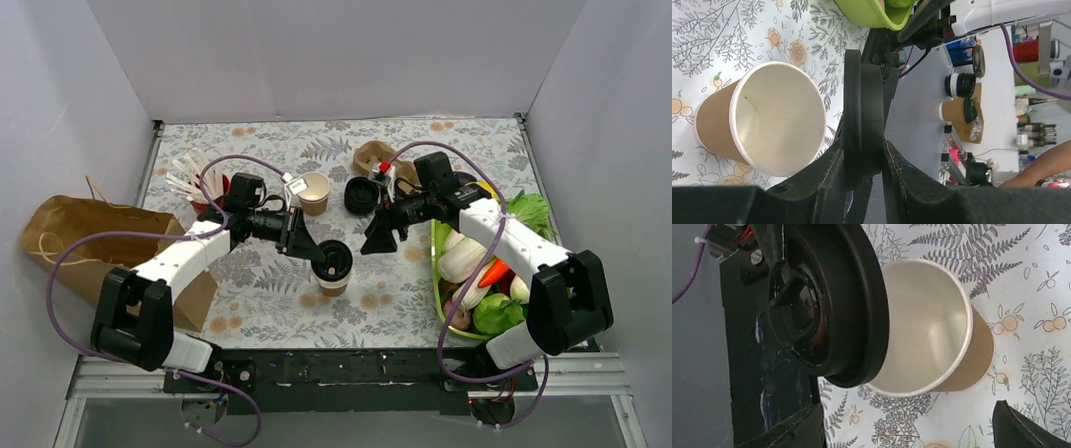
gripper tip distance to the lid at [832, 294] (m):
0.055
claw tip to the cup at [926, 339] distance (m):
0.185
